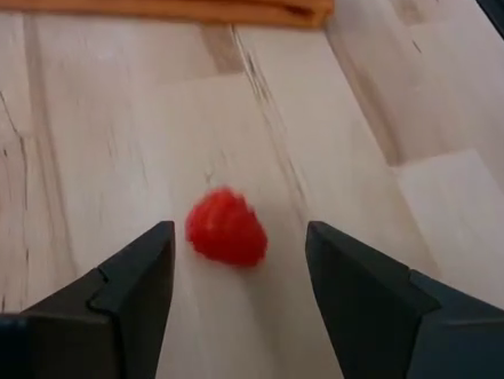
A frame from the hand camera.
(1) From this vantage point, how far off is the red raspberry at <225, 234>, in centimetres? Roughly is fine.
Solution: 12
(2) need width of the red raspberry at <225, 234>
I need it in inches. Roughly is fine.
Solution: 1
